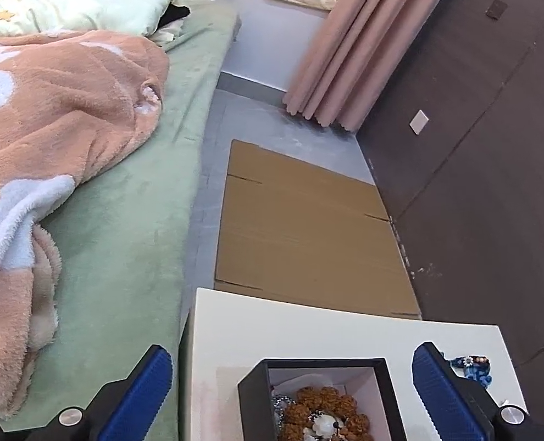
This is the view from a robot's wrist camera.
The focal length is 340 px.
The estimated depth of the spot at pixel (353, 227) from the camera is 121.9cm.
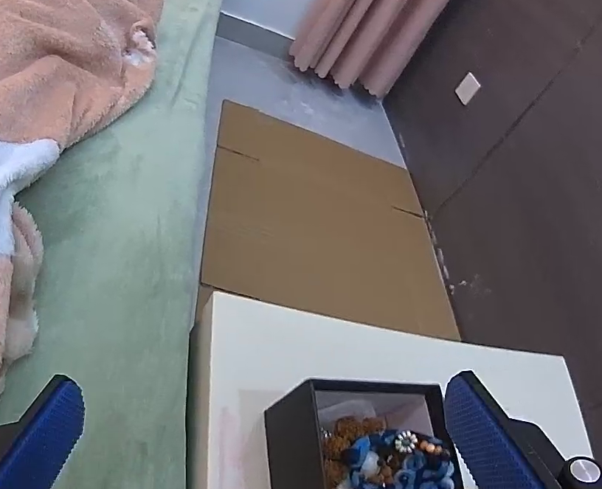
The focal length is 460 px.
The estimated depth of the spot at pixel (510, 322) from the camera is 99.7cm.
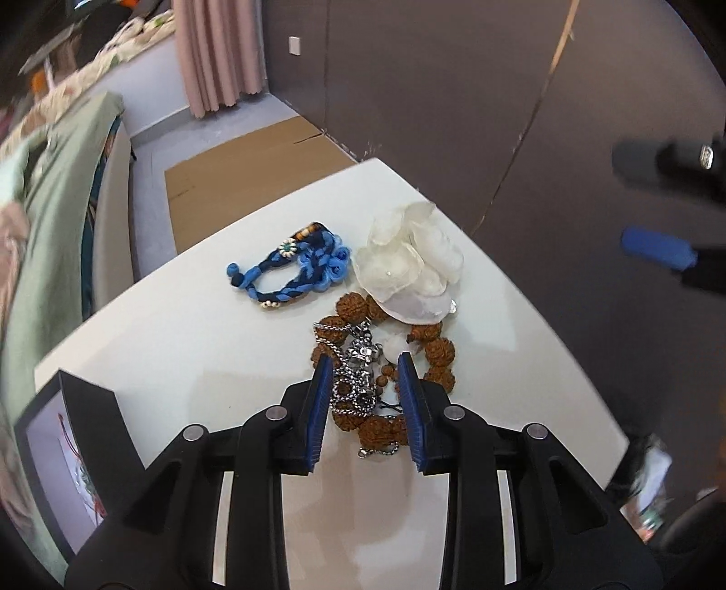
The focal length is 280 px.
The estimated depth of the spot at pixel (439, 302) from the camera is 17.5cm.
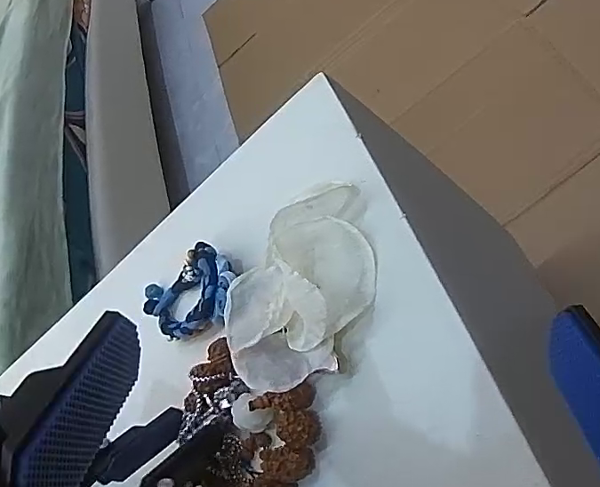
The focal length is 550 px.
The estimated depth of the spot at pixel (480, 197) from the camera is 71.2cm.
